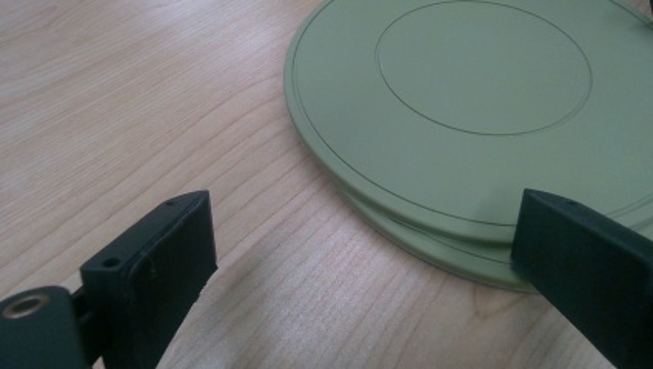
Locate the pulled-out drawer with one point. I can't spot any pulled-out drawer.
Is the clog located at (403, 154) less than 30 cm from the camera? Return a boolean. I don't see any clog in this image.
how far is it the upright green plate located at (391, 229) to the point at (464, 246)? I can't tell, because I don't see any upright green plate.
Point to the top plate, then give the depth in cm. (462, 99), 11.5 cm
